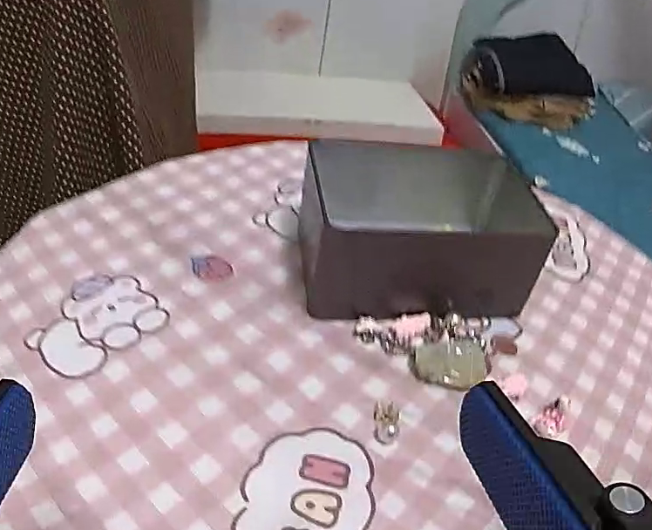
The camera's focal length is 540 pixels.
1. Estimate, in the real 3D scene, the distance from point (493, 333) to point (223, 424). Answer in mm. Format: JSON
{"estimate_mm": 174}
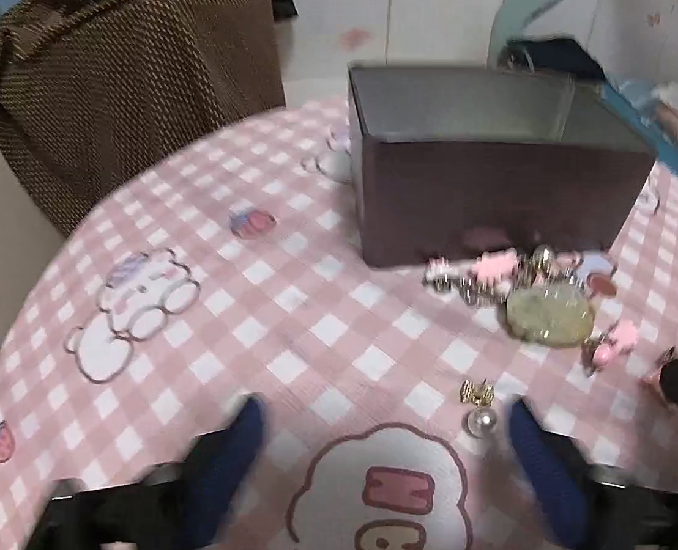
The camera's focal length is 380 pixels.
2. Estimate, in the real 3D scene, the distance from point (326, 315) to point (197, 65). Answer in mm. Format: JSON
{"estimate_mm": 498}
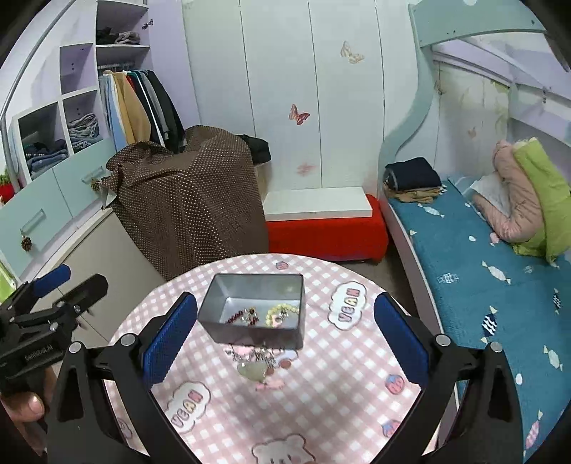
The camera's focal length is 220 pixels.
3. Estimate, in the real 3D scene, the distance from point (428, 283) to point (113, 133). Answer in mm. Format: JSON
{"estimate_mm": 1487}
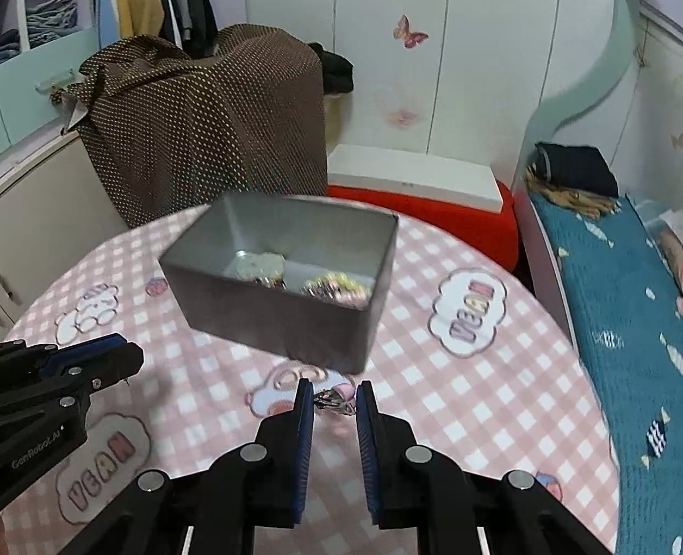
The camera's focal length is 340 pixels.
4. Estimate, in the real 3D scene, the distance from point (517, 542) to point (248, 187). Answer in mm. Format: JSON
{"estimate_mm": 699}
